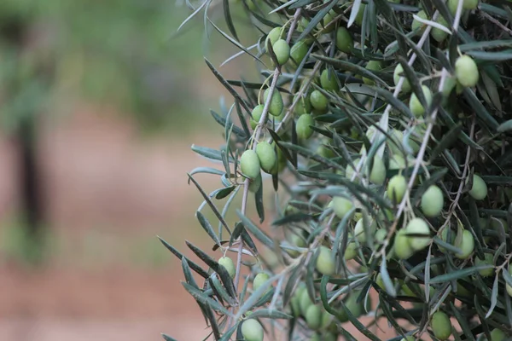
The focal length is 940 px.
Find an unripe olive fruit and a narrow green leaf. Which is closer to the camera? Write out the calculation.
Unripe olive fruit: pixel (466, 71), depth: about 59.9 cm
Narrow green leaf: pixel (458, 274), depth: about 67.9 cm
Depths: 59.9 < 67.9
Closer to the camera: unripe olive fruit
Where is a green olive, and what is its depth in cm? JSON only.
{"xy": [433, 201], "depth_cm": 60.8}
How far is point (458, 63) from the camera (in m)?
0.601
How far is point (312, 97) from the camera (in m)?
0.769
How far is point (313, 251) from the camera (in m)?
0.616
